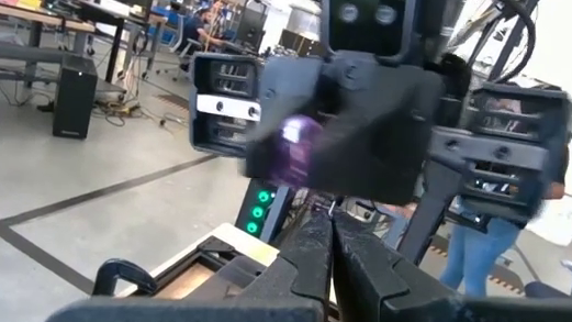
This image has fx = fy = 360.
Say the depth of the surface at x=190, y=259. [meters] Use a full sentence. In camera coordinates, the surface at x=190, y=259 has a depth of 0.700m.
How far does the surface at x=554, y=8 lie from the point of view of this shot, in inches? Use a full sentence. The distance between the lens and the surface at x=554, y=8 is 141.6in.
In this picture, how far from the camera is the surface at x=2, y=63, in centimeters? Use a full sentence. The estimated depth of the surface at x=2, y=63 from the camera is 329.5cm.
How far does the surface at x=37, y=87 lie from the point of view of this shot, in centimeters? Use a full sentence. The estimated depth of the surface at x=37, y=87 from the camera is 368.9cm.
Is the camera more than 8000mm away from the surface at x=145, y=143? Nope
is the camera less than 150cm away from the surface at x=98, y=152 Nope
